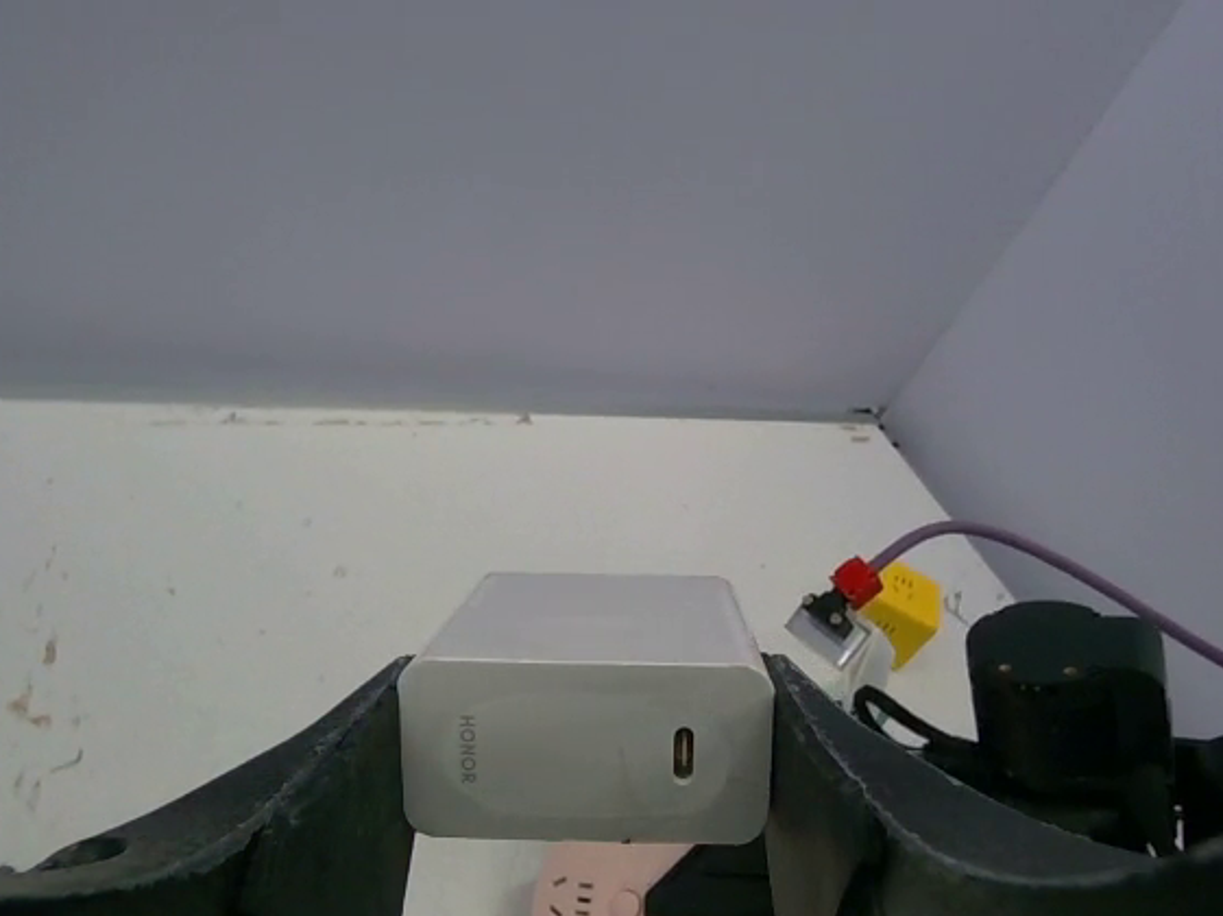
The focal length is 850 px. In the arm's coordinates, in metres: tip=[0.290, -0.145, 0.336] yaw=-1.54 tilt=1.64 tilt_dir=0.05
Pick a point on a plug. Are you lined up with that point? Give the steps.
Plug: at (587, 709)
Spot straight below the gripper: (597, 670)
Gap right in the picture ~ -0.007 m
Gap up in the picture ~ -0.020 m
Picture right, in the arm's axes = (cos(yaw), sin(yaw)) = (cos(-1.54), sin(-1.54)) = (0.031, -1.000)
Picture up, in the arm's axes = (-sin(yaw), cos(yaw)) = (1.000, 0.031)
Move = gap right * picture right + gap up * picture up = -0.007 * (0.031, -1.000) + (-0.020) * (1.000, 0.031) = (-0.020, 0.006) m
Goal = tip + move = (0.290, -0.145) + (-0.020, 0.006) = (0.270, -0.139) m
Distance to move = sqrt((-0.020)**2 + 0.006**2) = 0.021 m
Lined up (within 0.02 m)? 0.021 >= 0.02, so no
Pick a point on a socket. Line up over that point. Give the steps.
Socket: at (596, 904)
Spot straight below the gripper: (597, 670)
Gap right in the picture ~ 0.096 m
Gap up in the picture ~ 0.078 m, ignoring height (the point only appears below the landing spot because of the viewpoint)
Picture right, in the arm's axes = (cos(yaw), sin(yaw)) = (cos(-1.54), sin(-1.54)) = (0.031, -1.000)
Picture up, in the arm's axes = (-sin(yaw), cos(yaw)) = (1.000, 0.031)
Move = gap right * picture right + gap up * picture up = 0.096 * (0.031, -1.000) + 0.078 * (1.000, 0.031) = (0.081, -0.094) m
Goal = tip + move = (0.290, -0.145) + (0.081, -0.094) = (0.371, -0.239) m
Distance to move = sqrt(0.081**2 + (-0.094)**2) = 0.124 m
Lined up before the move (within 0.02 m)? 0.124 >= 0.02, so no
